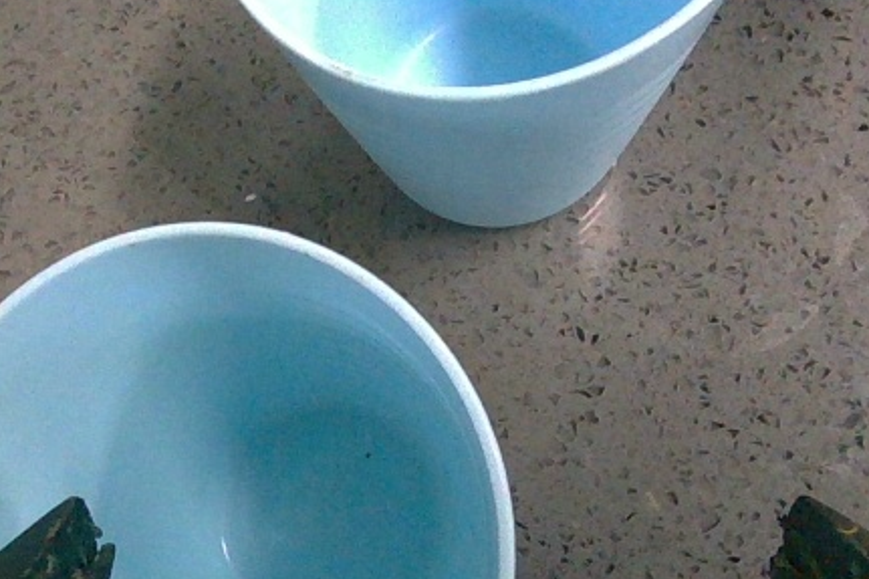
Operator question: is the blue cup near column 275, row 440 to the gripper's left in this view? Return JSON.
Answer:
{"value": true}
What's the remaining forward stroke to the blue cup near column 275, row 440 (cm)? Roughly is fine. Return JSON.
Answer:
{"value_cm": 6}
